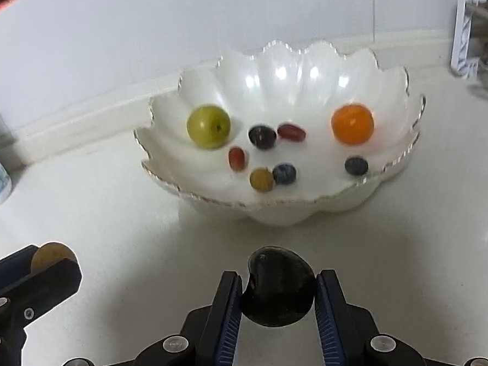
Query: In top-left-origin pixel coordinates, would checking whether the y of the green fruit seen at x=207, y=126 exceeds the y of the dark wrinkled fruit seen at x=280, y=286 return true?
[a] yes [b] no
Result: [b]
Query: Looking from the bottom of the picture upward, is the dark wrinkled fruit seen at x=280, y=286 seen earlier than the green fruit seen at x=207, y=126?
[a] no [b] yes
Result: [b]
